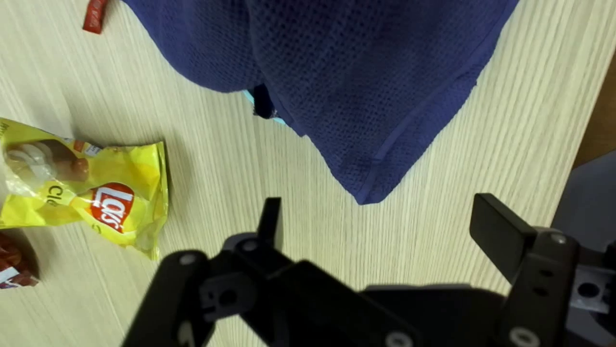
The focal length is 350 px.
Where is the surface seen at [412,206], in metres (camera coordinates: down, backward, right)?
(0.032, -0.344, 0.100)

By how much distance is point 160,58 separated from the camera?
298 millimetres

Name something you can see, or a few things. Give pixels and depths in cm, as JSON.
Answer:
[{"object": "small red wrapper", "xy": [95, 16], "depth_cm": 28.0}, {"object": "cloth", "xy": [370, 164], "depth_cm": 27.4}]

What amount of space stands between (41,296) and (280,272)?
56.3 cm

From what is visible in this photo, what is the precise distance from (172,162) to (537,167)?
0.338m

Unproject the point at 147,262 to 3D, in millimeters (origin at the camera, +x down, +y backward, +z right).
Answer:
(108, -432, -199)

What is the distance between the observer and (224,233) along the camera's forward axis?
392 millimetres

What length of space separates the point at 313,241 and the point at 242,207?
0.085m

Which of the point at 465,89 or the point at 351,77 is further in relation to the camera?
the point at 465,89

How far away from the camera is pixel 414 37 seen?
204 millimetres

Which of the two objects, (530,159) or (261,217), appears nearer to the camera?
(261,217)

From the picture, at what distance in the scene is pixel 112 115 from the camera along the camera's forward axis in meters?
0.333

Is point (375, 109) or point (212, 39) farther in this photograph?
point (375, 109)

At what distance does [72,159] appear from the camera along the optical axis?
1.006 ft

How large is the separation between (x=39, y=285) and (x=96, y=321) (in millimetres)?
91

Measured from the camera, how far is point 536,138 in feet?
0.967

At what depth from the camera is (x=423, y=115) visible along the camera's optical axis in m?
0.264

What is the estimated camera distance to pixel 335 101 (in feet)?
0.724
